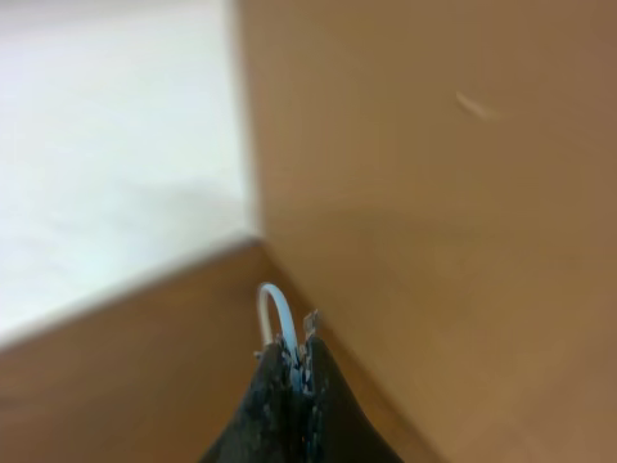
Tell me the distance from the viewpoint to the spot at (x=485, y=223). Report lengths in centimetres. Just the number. 28.8
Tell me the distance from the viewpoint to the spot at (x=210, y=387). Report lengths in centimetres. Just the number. 49.4
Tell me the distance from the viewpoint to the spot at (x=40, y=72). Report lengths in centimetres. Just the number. 35.4
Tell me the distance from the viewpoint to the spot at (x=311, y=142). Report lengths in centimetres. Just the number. 41.0
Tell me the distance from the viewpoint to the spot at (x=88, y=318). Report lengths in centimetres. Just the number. 54.2
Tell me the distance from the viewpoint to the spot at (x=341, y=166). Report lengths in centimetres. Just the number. 38.8
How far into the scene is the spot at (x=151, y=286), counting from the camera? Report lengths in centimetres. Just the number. 57.5
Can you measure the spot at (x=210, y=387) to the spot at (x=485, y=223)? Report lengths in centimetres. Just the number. 36.9
